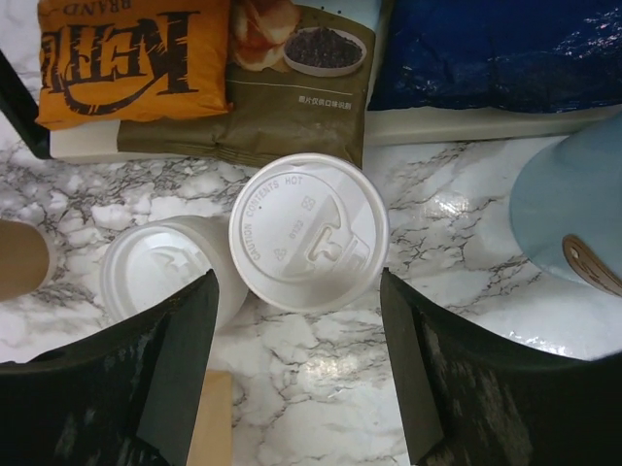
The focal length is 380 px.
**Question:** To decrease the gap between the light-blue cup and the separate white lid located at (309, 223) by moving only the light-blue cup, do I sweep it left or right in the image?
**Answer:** left

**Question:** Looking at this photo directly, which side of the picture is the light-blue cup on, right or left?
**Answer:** right

